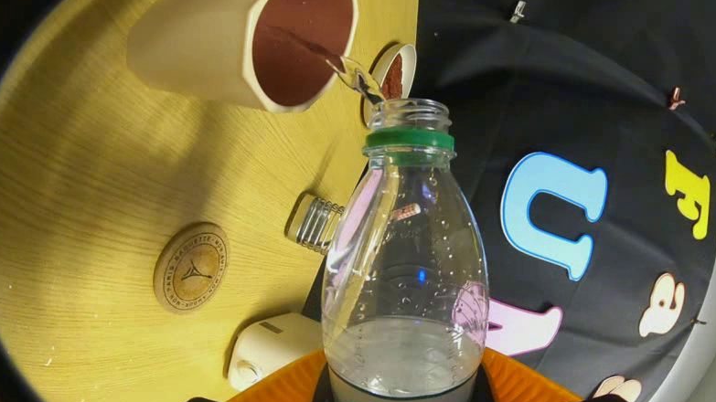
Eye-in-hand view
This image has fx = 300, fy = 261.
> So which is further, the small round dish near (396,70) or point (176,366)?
My answer is the small round dish near (396,70).
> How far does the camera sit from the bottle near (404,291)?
Roughly 8.6 cm.
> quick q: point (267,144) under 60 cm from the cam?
Yes
